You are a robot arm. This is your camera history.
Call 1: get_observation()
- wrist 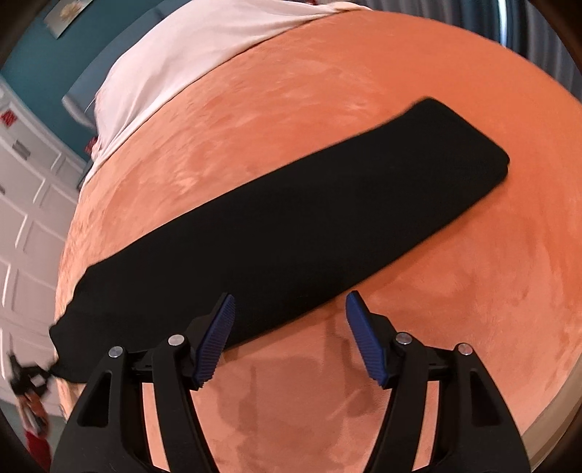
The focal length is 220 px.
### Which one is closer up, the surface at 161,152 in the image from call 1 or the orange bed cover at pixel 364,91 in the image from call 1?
orange bed cover at pixel 364,91 in the image from call 1

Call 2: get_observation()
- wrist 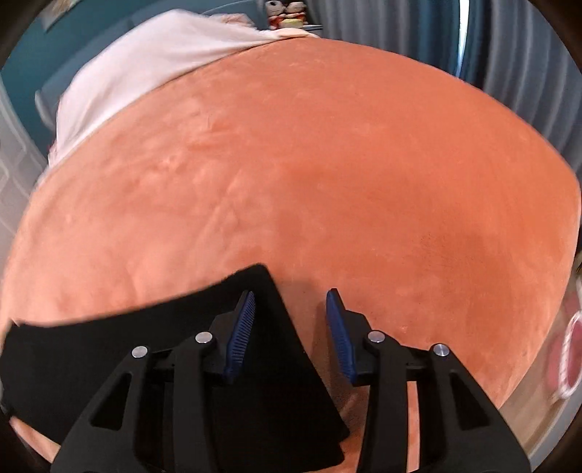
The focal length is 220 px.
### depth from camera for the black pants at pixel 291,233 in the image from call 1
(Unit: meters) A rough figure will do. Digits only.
0.17

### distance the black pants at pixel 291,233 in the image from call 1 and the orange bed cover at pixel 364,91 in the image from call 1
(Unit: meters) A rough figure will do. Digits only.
0.23

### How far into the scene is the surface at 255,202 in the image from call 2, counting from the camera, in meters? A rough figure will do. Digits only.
0.17

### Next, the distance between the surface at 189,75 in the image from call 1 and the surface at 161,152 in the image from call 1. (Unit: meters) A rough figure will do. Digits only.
0.52

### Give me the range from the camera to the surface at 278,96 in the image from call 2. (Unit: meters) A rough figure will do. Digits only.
0.29

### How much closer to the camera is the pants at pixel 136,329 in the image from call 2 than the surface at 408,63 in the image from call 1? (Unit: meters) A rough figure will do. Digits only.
0.11

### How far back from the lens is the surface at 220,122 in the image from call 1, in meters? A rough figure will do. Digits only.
0.34

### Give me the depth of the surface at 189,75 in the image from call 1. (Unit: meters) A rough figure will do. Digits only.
0.64

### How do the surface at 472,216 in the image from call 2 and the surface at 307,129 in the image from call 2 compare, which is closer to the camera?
surface at 472,216 in the image from call 2

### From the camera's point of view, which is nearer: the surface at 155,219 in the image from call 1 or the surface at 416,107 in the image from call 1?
surface at 416,107 in the image from call 1

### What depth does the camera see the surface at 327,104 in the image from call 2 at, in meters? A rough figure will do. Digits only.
0.25

